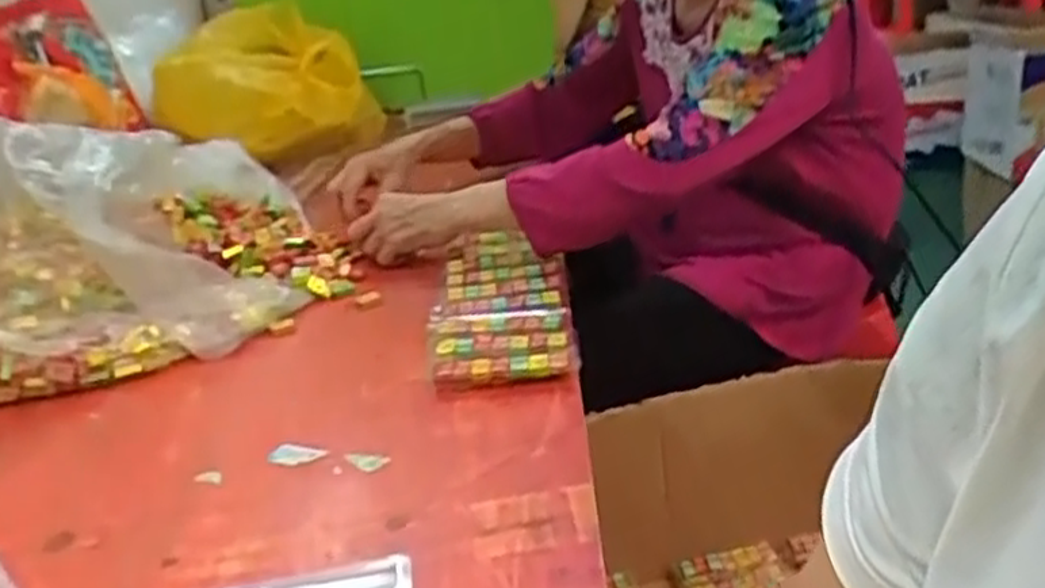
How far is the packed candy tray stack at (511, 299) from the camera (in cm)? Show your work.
Opposite edges: (503, 230), (503, 382)
Real span ≈ 15.3 cm
Apparent span = 382 - 230 = 152 px
Focal length ≈ 930 px
Depth = focal length × real span / apparent span = 930 × 15.3 / 152 = 93.6 cm
